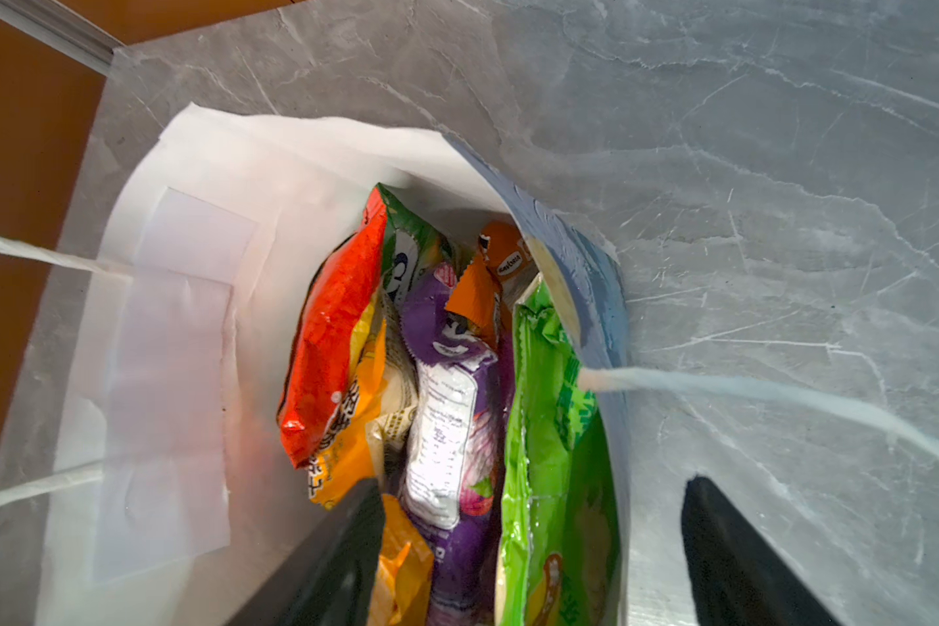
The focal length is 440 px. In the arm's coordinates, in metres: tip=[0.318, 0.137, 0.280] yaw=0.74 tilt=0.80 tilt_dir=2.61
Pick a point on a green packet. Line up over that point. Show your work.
Green packet: pixel (561, 529)
Spot straight below the gripper: (581, 457)
Offset right in the image ≈ -0.007 m
Offset up in the image ≈ -0.021 m
Image right, in the arm's axes = (cos(yaw), sin(yaw)) = (cos(0.74), sin(0.74)) = (0.738, 0.674)
Image up, in the arm's axes = (-sin(yaw), cos(yaw)) = (-0.674, 0.738)
Move = offset right × image right + offset up × image up = -0.007 × (0.738, 0.674) + (-0.021) × (-0.674, 0.738) = (0.009, -0.020) m
Goal = tip + move = (0.318, 0.137) + (0.009, -0.020) = (0.327, 0.117) m
Length of the move = √(0.009² + (-0.020)²) = 0.022 m
Lined up before moving (within 0.02 m)? 0.022 ≥ 0.02, so no
